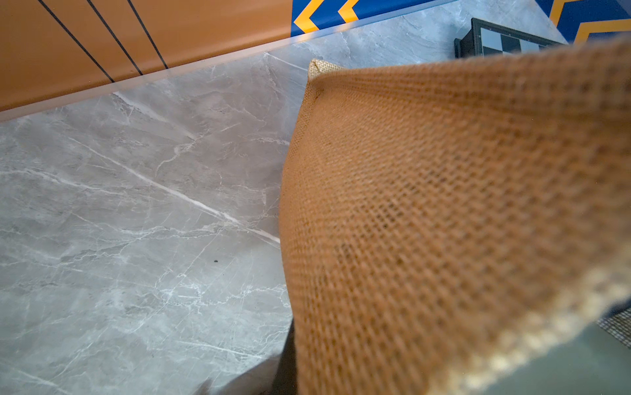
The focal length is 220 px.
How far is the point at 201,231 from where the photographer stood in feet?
0.850

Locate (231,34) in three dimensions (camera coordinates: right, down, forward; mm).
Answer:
(-115, -220, 324)

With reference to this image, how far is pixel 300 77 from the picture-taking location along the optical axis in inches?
13.04

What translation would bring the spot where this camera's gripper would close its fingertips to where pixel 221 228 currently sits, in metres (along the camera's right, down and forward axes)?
(-0.106, -0.012, 0.168)

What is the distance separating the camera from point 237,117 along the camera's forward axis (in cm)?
30.1

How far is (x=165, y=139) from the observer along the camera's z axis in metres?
0.281

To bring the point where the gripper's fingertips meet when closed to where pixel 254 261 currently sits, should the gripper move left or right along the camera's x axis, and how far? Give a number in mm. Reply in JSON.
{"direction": "left", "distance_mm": 66}

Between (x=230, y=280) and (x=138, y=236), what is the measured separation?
11.3 cm

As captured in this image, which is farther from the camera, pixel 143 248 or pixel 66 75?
pixel 66 75

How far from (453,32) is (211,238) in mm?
520

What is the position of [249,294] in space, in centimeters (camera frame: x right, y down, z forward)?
(-6.8, 10.6, 25.0)

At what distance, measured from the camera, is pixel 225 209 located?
0.269m

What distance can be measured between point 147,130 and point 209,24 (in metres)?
0.157

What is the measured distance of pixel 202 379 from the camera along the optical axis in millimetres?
225

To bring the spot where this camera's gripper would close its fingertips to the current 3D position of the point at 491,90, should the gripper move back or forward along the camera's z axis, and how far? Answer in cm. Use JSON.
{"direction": "back", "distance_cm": 4.6}

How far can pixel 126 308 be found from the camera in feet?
0.757

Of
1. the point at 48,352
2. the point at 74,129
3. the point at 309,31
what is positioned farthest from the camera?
the point at 309,31

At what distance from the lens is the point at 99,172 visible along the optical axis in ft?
0.853

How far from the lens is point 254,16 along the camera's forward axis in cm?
31.7

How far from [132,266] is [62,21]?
0.254 metres

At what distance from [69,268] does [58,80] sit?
222 mm

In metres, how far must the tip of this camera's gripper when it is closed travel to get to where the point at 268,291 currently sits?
0.174

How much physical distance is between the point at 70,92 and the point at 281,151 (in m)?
0.292

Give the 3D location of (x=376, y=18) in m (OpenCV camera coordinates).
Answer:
(0.118, -0.291, 0.390)

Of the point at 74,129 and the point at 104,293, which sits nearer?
the point at 104,293

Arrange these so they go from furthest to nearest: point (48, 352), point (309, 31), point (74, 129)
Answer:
point (309, 31) → point (74, 129) → point (48, 352)

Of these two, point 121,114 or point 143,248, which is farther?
point 121,114
